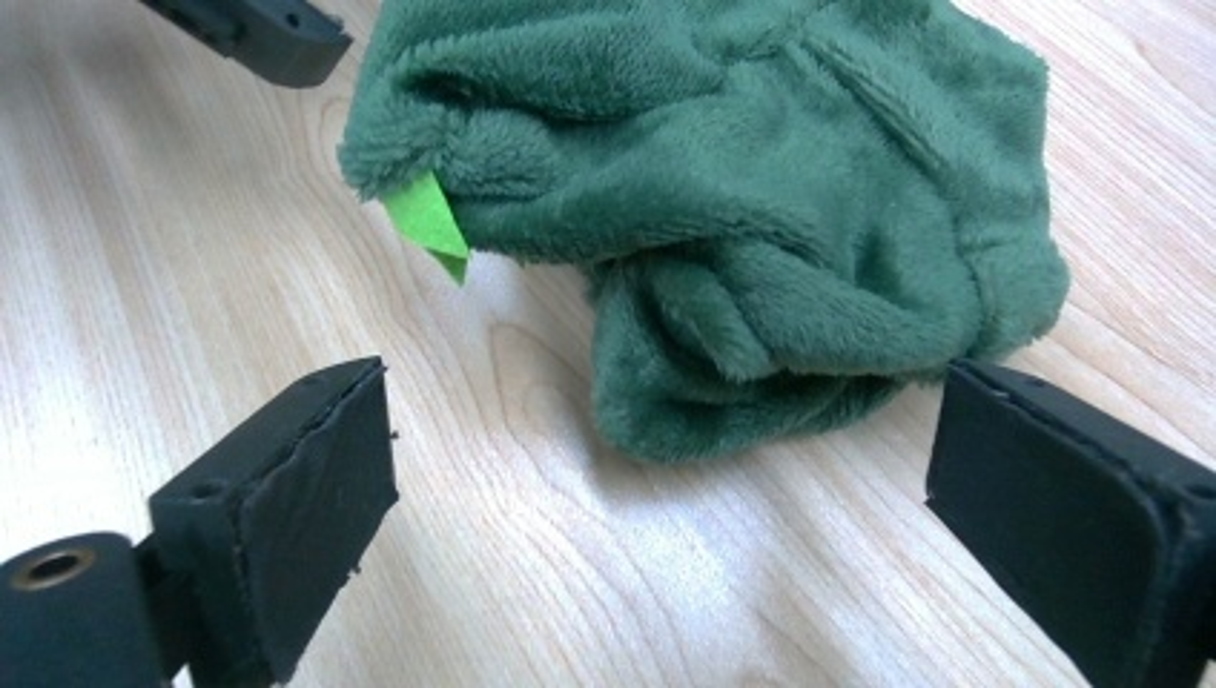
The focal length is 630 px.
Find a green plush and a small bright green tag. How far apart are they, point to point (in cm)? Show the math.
Green plush: at (767, 156), depth ≈ 11.5 cm
Small bright green tag: at (417, 204), depth ≈ 11.1 cm
Gap across the image ≈ 6.4 cm
Depth gap = 11.5 - 11.1 = 0.4 cm
Straight-line distance = √(gap across the image² + depth gap²) = √(6.4² + 0.4²) = 6.4 cm
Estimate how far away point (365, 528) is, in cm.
8.6
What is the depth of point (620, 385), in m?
0.119
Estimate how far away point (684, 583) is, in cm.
13.2
